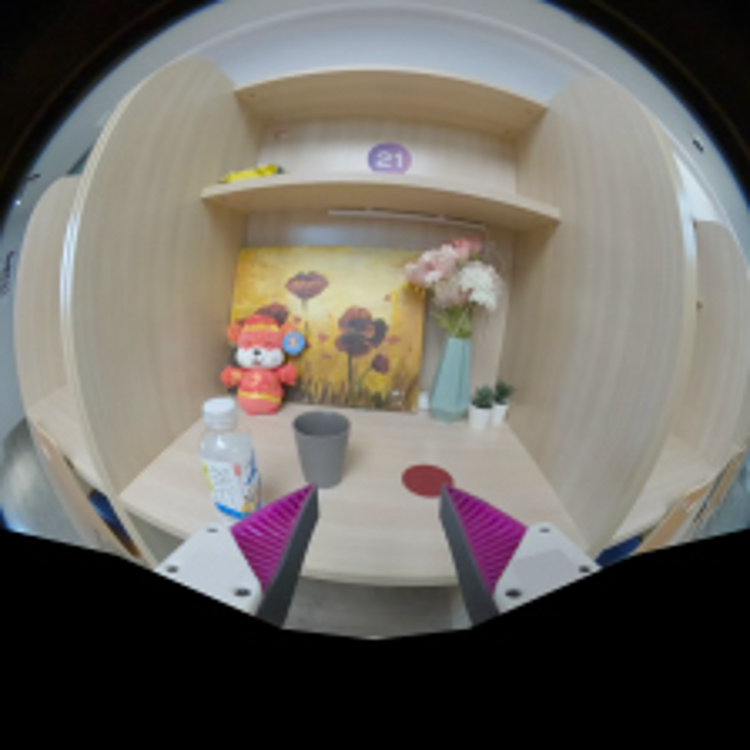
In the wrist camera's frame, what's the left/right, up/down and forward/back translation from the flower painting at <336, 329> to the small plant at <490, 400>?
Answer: 36.2 cm right; 16.7 cm down; 5.1 cm back
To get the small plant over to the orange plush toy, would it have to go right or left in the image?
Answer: Left
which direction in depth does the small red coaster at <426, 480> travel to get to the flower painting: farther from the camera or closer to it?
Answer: Farther
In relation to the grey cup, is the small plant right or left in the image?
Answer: Right
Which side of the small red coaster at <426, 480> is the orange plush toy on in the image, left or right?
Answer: Left
